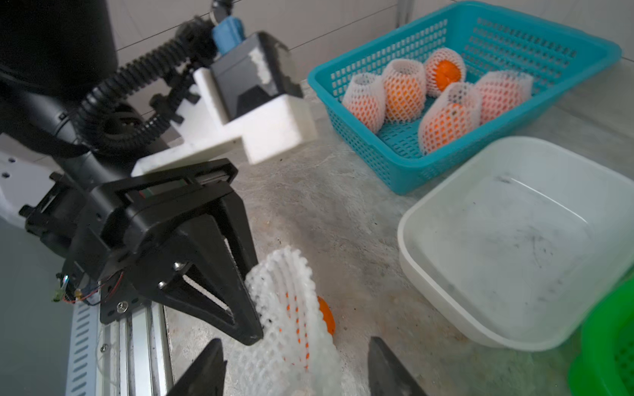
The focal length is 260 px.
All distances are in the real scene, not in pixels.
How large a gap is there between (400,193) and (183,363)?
37.0cm

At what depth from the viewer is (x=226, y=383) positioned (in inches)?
11.43

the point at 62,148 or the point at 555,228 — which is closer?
the point at 62,148

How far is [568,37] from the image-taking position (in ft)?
1.347

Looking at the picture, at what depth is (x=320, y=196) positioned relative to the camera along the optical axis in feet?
1.410

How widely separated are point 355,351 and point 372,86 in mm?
350

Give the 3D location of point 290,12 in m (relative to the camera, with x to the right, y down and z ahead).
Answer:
(-0.063, -0.388, 0.578)

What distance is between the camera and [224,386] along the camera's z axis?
11.39 inches

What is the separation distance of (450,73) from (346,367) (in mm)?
458

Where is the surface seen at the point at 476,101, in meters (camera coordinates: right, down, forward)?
(0.219, -0.125, 0.382)

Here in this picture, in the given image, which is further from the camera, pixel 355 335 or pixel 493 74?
pixel 493 74

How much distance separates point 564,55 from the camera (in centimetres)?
41.8

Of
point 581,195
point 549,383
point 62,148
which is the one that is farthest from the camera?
point 581,195

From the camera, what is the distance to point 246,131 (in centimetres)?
10.6

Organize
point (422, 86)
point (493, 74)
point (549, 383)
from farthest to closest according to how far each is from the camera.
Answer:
point (422, 86), point (493, 74), point (549, 383)

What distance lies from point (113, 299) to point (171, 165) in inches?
13.61

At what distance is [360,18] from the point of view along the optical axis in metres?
0.656

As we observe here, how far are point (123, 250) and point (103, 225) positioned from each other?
0.060ft

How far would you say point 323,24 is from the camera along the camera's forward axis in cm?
62.7

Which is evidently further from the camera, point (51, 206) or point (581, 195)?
point (581, 195)

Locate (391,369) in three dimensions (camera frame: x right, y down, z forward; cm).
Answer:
(2.2, 4.7, 7.7)

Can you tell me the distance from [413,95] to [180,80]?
0.416 meters

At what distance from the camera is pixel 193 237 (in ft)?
0.446
